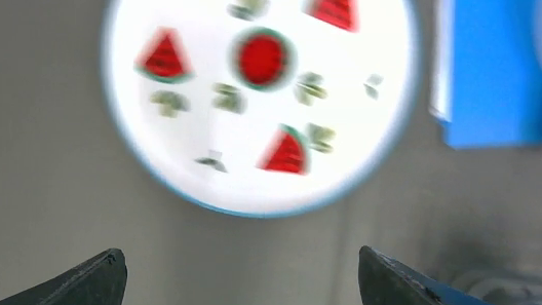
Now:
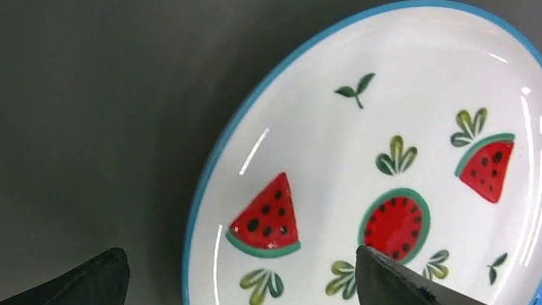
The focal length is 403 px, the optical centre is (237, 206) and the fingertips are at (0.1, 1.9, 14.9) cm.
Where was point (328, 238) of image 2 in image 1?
[213, 69]
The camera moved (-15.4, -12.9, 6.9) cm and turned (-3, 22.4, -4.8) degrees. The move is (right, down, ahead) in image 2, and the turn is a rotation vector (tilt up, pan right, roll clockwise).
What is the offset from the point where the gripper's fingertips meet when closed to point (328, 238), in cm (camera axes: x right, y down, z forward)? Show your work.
In image 1: (213, 69)
Lens distortion: small
Without the rotation = (213, 69) rotated by (3, -22.4, 4.8) degrees = (55, 20)
Disparity in x = 55 - 328 = -273 px
Pixels from centre = 55 - 237 = -182 px
Depth = (focal length · move right - pixels from centre · move ahead) / disparity = (403 · (-15.4) - (-182) · 6.9) / (-273) = (-6206.2 - (-1255.8)) / (-273) = -4950.4 / (-273) = 18.1 cm
Right of the camera = (x - centre x) · depth / focal length = (328 - 237) · 18.1 / 403 = 4.1 cm
Down from the camera = (y - centre y) · depth / focal length = (238 - 206) · 18.1 / 403 = 1.4 cm
From the fingertips = (right, down, depth) - fingertips = (4.1, 1.4, 18.1) - (0.1, 1.9, 14.9) = (4.0, -0.5, 3.2) cm
Between the fingers? no
